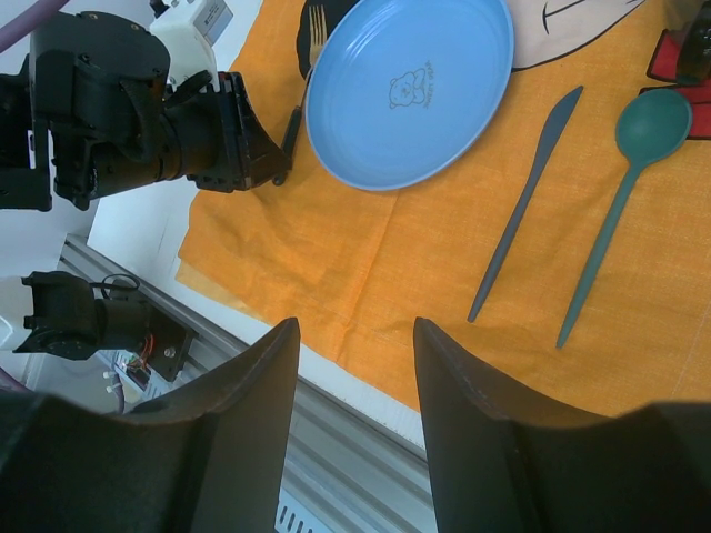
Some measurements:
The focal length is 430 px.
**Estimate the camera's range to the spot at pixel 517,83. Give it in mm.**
337 millimetres

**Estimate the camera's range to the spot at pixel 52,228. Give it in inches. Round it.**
29 inches

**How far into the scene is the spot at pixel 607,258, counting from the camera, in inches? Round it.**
11 inches

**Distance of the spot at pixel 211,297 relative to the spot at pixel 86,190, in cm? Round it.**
22 centimetres

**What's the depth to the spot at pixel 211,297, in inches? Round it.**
20 inches

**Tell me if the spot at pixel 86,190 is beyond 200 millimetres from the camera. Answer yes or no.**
yes

